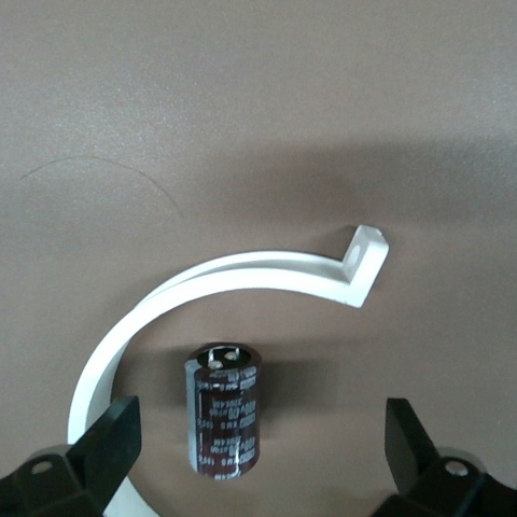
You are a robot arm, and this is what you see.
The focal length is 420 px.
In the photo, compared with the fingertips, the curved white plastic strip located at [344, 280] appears higher.
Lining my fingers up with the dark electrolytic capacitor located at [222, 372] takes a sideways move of 15 millimeters left.
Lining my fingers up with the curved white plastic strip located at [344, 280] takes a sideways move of 31 millimeters right.
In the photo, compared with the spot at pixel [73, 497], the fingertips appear higher.
